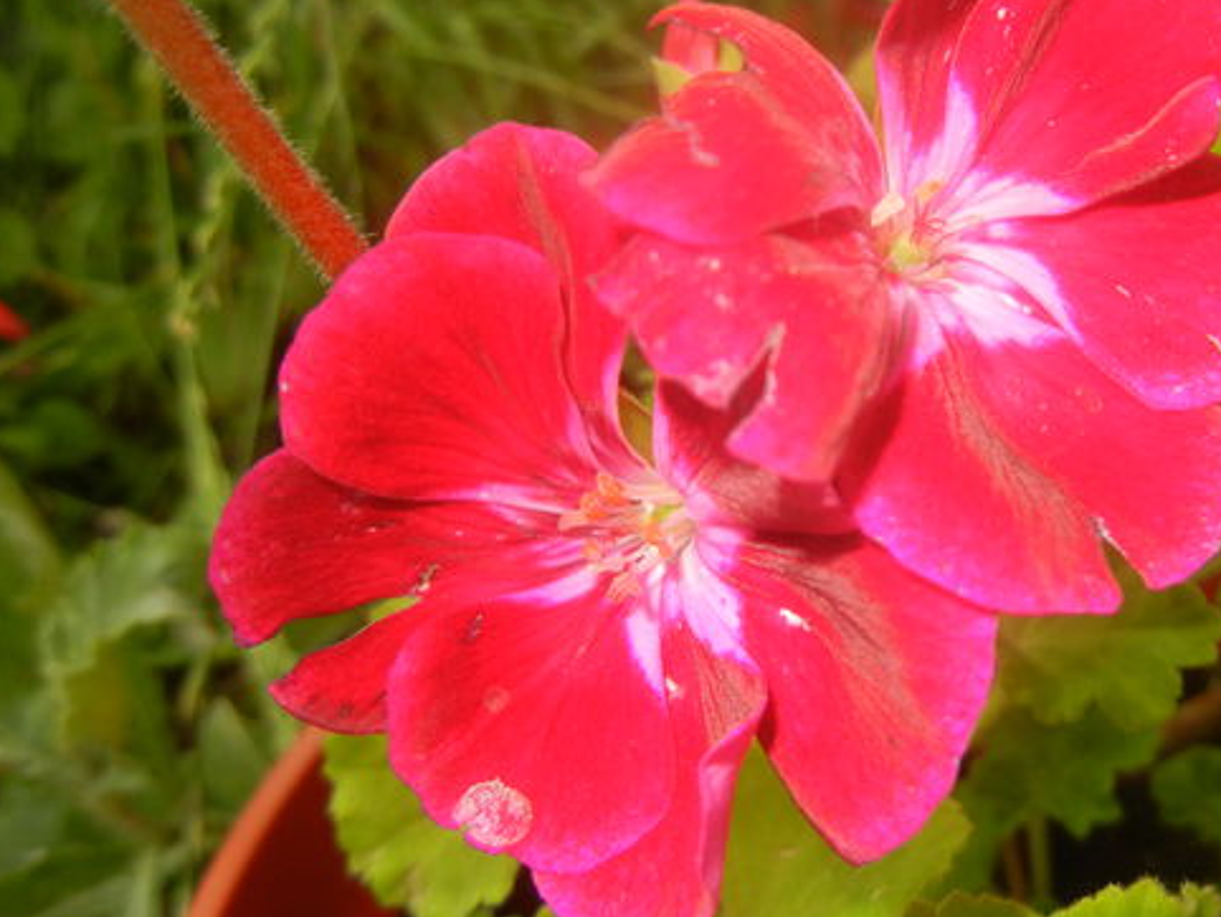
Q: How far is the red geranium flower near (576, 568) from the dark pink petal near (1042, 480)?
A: 3 centimeters
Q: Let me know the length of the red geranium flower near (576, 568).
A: 5 centimeters
